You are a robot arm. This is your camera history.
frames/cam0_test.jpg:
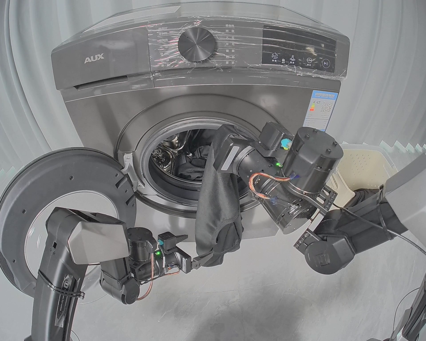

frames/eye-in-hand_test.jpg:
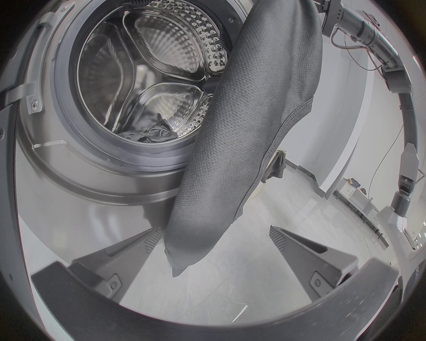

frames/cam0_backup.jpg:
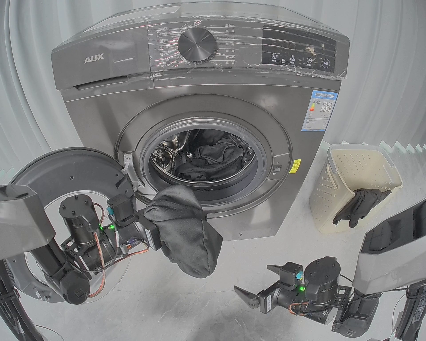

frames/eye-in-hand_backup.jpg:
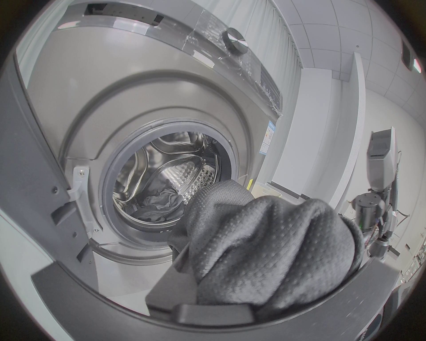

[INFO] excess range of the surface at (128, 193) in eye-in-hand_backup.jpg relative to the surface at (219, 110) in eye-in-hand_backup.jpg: 208 millimeters
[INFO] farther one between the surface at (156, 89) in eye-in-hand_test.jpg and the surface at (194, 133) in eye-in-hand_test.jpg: the surface at (156, 89) in eye-in-hand_test.jpg
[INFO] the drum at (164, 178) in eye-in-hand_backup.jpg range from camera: 525 millimeters
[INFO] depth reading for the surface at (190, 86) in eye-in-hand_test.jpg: 398 millimeters
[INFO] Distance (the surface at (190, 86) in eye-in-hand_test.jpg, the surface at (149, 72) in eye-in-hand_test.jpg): 177 millimeters
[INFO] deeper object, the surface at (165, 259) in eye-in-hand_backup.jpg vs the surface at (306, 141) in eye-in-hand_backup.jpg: the surface at (306, 141) in eye-in-hand_backup.jpg
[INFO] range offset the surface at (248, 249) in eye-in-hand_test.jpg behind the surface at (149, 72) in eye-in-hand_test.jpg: 147 millimeters
